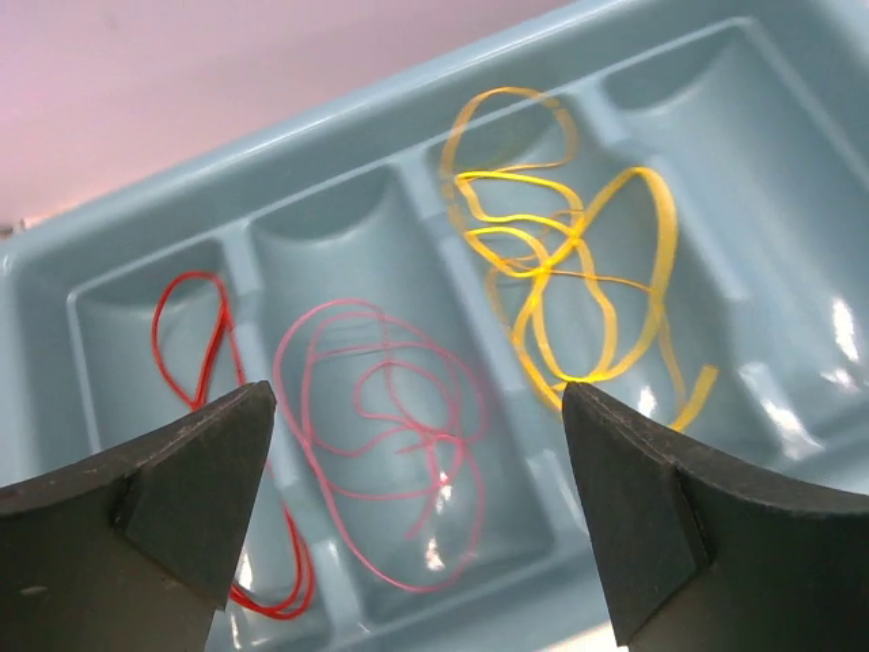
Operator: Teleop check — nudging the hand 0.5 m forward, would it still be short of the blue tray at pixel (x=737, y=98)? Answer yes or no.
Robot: no
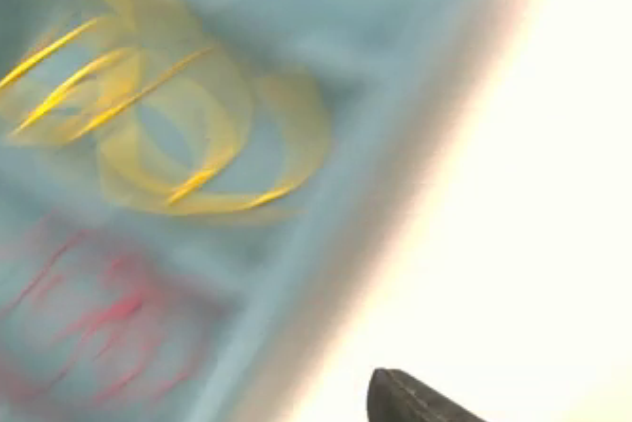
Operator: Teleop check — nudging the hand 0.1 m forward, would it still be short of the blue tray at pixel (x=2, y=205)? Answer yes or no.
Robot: yes
